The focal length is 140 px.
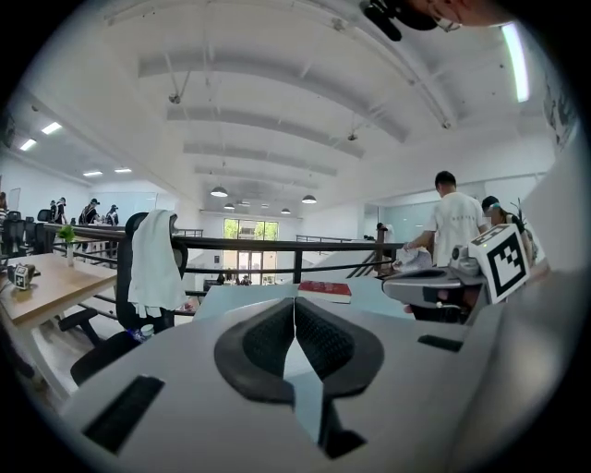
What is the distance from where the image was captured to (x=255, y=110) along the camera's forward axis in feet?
8.354

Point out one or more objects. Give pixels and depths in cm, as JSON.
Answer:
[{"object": "red book", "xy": [323, 291], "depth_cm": 67.9}]

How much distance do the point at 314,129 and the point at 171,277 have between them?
13.803ft

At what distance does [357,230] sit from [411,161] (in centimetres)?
269.5

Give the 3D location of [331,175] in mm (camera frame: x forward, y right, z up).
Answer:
(5425, 1548, 2364)

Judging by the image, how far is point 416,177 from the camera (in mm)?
2650

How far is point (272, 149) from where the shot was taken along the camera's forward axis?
4.123 metres

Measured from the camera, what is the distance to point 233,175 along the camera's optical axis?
5128 millimetres

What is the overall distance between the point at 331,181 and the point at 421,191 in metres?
3.723

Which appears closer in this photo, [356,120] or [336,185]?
[356,120]

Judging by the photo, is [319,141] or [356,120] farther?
[319,141]

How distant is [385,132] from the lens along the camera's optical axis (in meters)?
2.725

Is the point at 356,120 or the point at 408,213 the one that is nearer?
the point at 356,120

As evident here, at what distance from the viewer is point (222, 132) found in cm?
313.4

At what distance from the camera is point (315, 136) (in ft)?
11.178

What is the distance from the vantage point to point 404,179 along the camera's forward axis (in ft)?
9.805

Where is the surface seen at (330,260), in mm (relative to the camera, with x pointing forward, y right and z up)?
(3142, 825, -632)

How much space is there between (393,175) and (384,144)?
992mm
